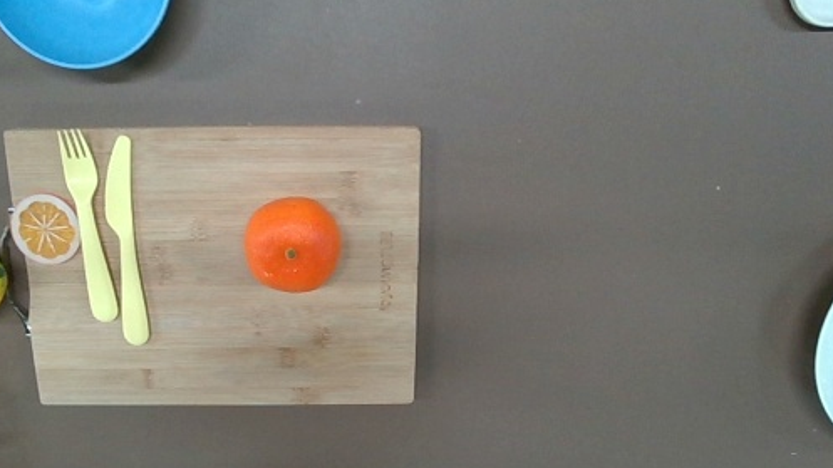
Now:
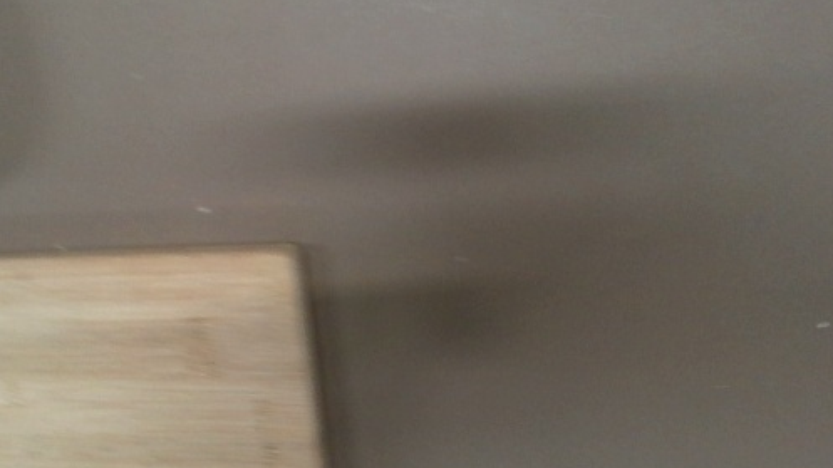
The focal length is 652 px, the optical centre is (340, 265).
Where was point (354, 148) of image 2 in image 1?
[460, 66]
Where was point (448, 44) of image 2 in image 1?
[522, 7]
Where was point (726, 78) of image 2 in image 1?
[669, 39]
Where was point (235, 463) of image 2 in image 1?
[358, 282]
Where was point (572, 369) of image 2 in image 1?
[579, 216]
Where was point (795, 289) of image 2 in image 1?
[703, 166]
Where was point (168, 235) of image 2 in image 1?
[331, 117]
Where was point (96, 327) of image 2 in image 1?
[275, 178]
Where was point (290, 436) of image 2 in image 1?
[400, 260]
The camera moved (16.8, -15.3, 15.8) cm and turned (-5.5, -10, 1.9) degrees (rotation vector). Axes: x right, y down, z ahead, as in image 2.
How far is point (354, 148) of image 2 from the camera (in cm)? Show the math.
Same point in image 1: (460, 66)
Lens distortion: small
Without the rotation = (460, 66) rotated by (5.5, 10, -1.9) degrees = (581, -23)
Disparity in x = 581 - 354 = 227 px
Pixels from centre = 581 - 340 = 241 px
Depth = (focal length · move right - pixels from centre · move ahead) / disparity = (652 · 16.8 - 241 · 15.8) / 227 = (10953.6 - 3807.8) / 227 = 7145.8 / 227 = 31.5 cm
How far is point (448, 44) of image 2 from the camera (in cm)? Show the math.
Same point in image 1: (522, 7)
Lens distortion: small
Without the rotation = (522, 7) rotated by (5.5, 10, -1.9) degrees = (653, -98)
Disparity in x = 653 - 448 = 205 px
Pixels from centre = 653 - 340 = 313 px
Depth = (focal length · move right - pixels from centre · move ahead) / disparity = (652 · 16.8 - 313 · 15.8) / 205 = (10953.6 - 4945.4) / 205 = 6008.2 / 205 = 29.3 cm
